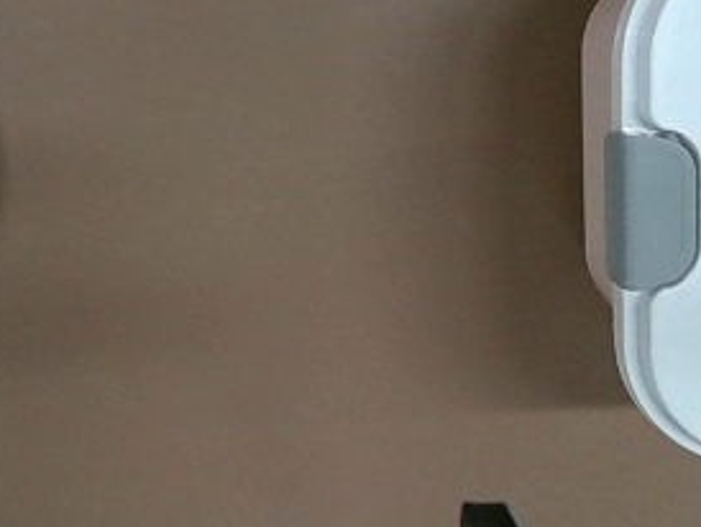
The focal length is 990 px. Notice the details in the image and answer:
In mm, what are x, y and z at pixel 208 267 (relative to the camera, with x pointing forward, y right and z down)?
(567, -82, 2)

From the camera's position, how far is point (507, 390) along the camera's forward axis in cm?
60.1

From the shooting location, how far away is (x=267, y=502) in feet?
2.00

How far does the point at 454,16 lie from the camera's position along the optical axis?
1.767ft

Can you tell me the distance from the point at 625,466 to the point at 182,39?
1.176ft

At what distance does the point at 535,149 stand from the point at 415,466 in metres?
0.20

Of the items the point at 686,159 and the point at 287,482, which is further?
the point at 287,482

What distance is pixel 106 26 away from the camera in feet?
1.72

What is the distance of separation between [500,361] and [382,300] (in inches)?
3.06

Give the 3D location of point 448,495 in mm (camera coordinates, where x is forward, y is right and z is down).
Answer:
(617, 56, 135)

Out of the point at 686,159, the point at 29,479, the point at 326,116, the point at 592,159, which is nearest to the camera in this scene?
the point at 686,159

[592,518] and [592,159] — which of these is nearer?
[592,159]

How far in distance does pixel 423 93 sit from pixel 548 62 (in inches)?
2.76

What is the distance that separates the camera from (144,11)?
0.52 meters

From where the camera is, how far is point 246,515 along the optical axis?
612 mm

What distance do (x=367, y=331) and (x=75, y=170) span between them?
0.19 m

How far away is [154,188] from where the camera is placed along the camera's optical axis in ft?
1.81

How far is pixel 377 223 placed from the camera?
568 millimetres

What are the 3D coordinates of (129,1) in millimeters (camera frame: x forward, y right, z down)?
(522, -121, -143)

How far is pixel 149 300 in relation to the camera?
0.57 m

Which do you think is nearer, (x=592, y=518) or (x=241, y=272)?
(x=241, y=272)

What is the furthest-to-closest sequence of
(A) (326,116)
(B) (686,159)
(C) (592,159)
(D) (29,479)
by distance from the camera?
(D) (29,479) > (A) (326,116) > (C) (592,159) > (B) (686,159)

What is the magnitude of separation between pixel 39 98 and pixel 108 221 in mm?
80
